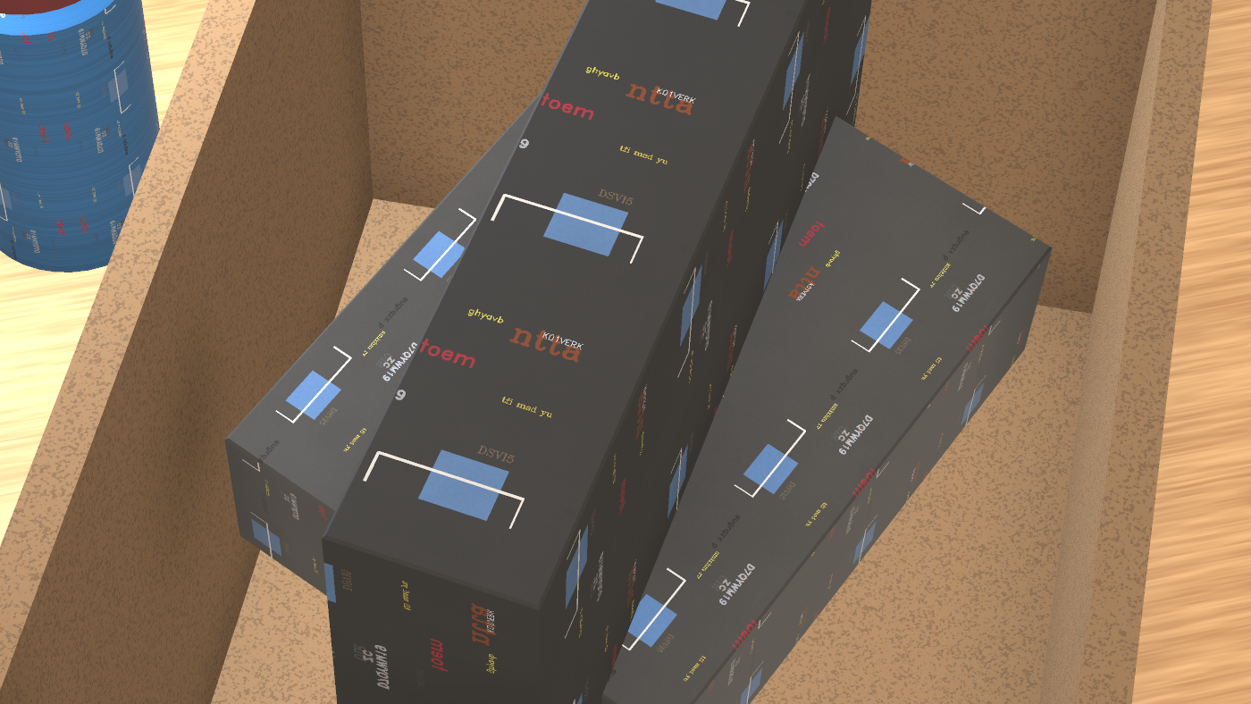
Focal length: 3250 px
[request] Estimate depth: the spot at column 1024, row 485. In centimetres, please. Return JSON.
[reply] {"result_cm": 114.8}
[request] Which sits in front relative to the camera, the spot at column 801, row 456 or the spot at column 138, row 116? Return JSON.
[reply] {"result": "spot at column 801, row 456"}
[request] What's the distance from my viewpoint to the spot at column 1042, row 347 (centimetres)? Return JSON.
[reply] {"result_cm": 118.7}
[request] How far does the spot at column 994, row 653 lie from the point of view of this shot (centimetres)? Return JSON.
[reply] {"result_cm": 110.4}
[request] In this picture, how far from the camera is the spot at column 1039, row 127 (centimetres)? Return JSON.
[reply] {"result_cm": 112.6}
[request] From the camera's point of view, is the spot at column 208, row 413 more than 60 centimeters away? Return JSON.
[reply] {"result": true}
[request] Judging from the image, how far is the spot at column 208, row 413 from the spot at column 1039, row 127 (centimetres)? Return JSON.
[reply] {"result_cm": 31.1}
